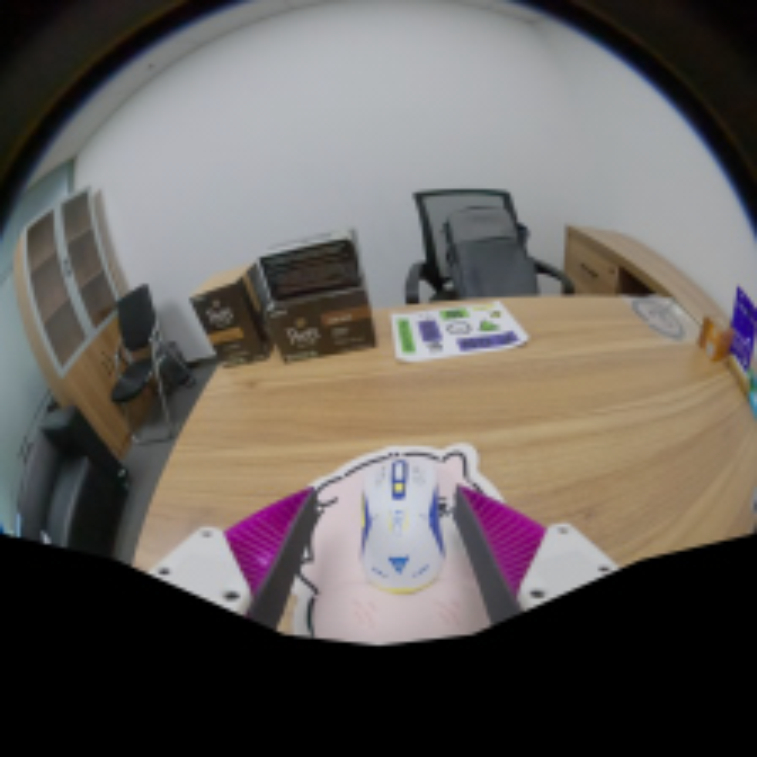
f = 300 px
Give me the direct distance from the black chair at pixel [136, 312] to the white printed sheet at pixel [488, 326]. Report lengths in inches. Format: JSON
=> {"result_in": 76.4}
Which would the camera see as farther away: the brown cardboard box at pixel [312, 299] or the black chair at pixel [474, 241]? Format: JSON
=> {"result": "black chair"}
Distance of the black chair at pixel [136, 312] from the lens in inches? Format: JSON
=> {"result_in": 52.6}
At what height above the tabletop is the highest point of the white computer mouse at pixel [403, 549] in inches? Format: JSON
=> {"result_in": 1.6}
